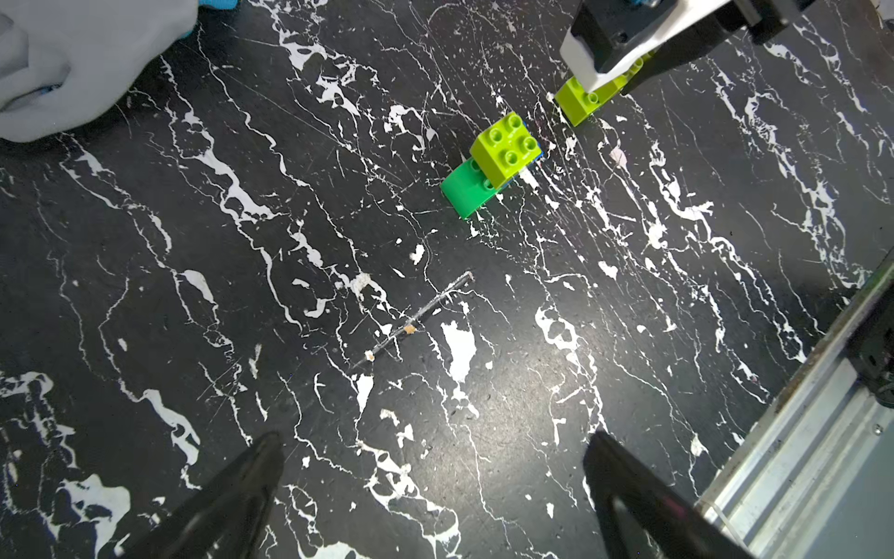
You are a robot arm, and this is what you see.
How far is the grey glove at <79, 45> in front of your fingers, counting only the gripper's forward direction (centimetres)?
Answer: 16.2 cm
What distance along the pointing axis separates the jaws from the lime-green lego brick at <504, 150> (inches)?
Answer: 5.7 in
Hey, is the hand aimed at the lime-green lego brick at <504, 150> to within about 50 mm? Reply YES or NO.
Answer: NO
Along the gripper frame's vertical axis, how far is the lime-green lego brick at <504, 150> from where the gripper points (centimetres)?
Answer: 6.5 cm up
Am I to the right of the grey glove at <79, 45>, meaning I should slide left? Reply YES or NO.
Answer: YES
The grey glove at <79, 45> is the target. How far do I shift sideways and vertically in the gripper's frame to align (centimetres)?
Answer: 21.4 cm left, 11.9 cm up
